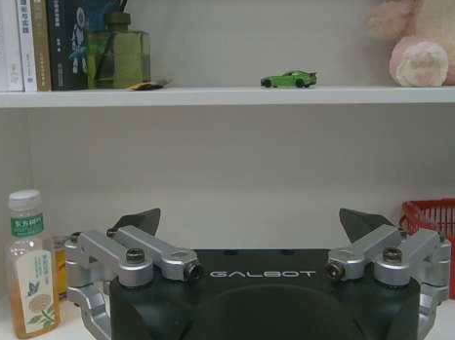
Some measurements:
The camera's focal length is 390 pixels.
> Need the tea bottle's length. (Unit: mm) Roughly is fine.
208 mm
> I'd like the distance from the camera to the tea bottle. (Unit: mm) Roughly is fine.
523 mm
